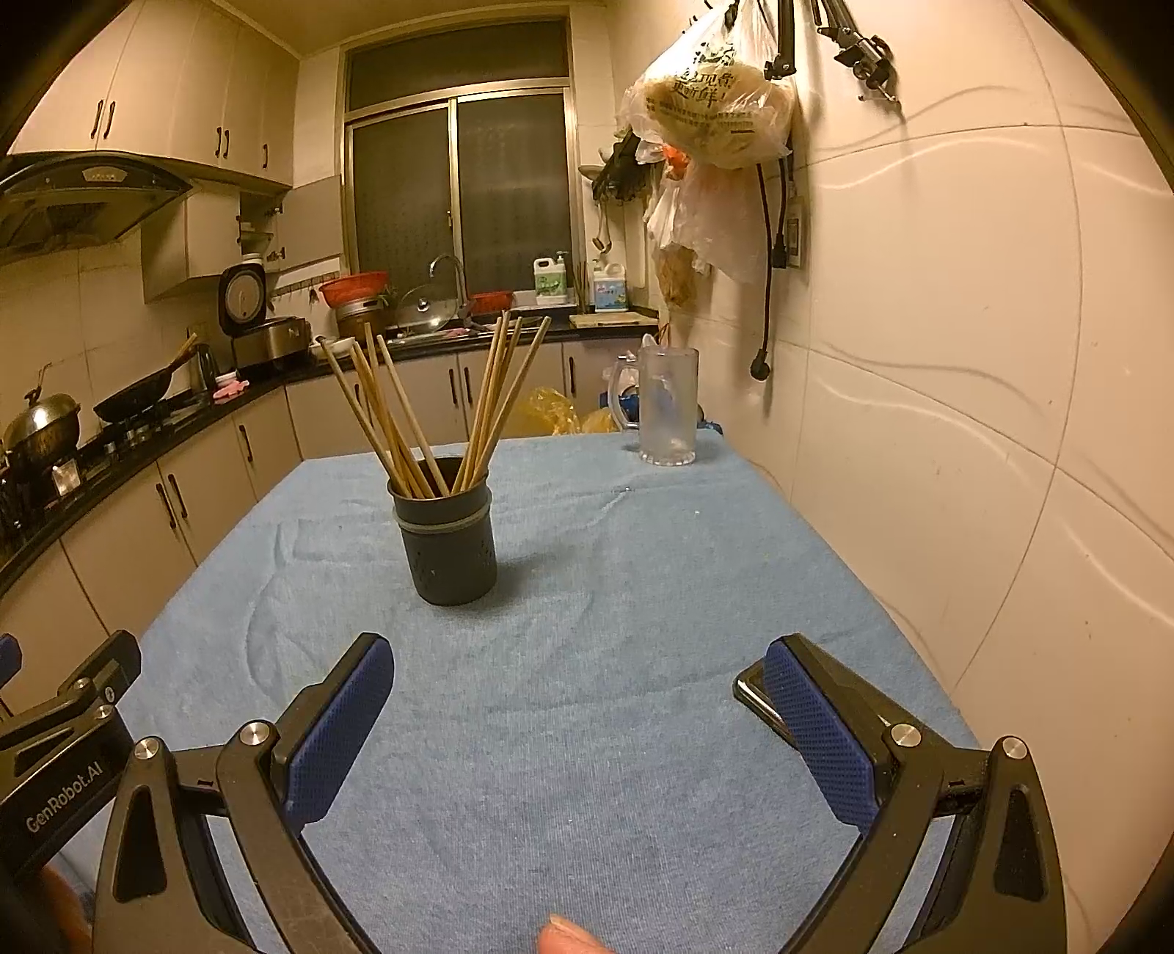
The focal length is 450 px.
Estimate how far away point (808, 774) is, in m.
0.20
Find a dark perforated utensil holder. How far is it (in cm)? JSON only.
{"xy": [446, 531], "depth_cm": 32.1}
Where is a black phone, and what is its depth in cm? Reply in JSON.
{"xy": [748, 687], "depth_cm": 25.4}
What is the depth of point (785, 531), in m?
0.43
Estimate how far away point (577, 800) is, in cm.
20.6
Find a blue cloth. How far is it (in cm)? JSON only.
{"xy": [564, 753], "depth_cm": 23.5}
